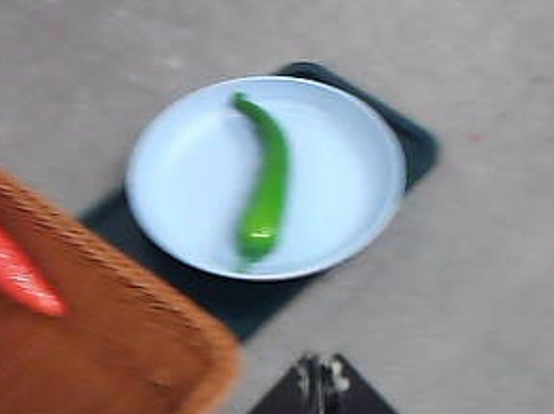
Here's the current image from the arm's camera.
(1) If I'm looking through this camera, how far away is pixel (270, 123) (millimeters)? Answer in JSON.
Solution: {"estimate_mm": 696}
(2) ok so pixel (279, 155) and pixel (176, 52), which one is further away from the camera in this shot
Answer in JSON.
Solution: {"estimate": "pixel (176, 52)"}
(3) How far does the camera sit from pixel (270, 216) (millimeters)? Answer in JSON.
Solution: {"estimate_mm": 627}
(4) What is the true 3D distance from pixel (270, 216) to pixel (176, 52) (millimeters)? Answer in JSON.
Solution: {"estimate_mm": 222}
